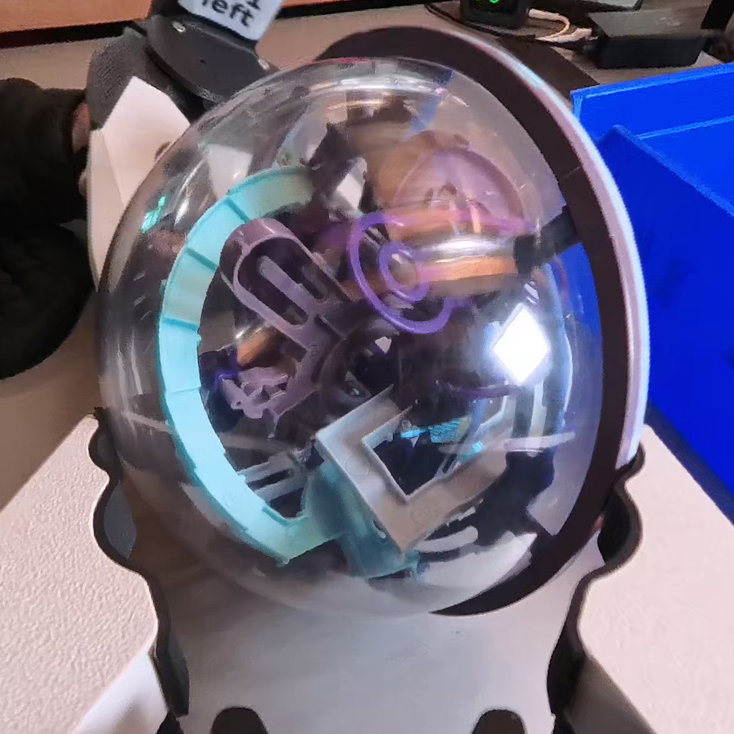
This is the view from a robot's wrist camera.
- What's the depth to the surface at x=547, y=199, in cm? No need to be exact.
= 11
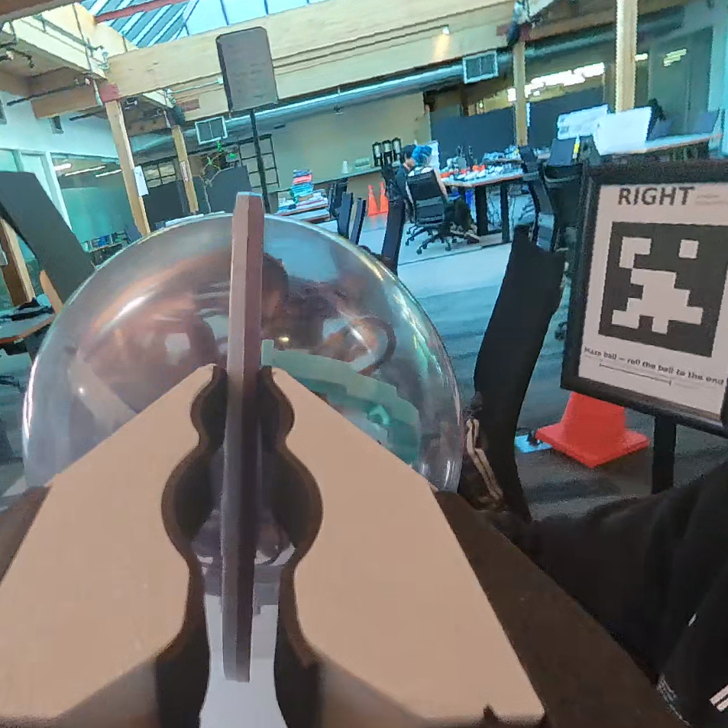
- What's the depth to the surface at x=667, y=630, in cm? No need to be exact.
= 49
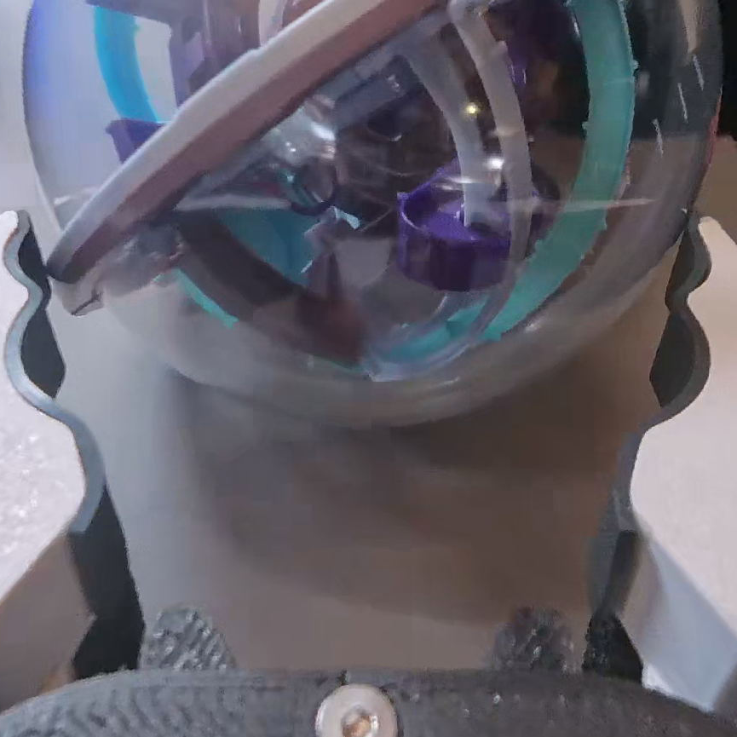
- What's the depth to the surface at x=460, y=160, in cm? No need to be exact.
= 10
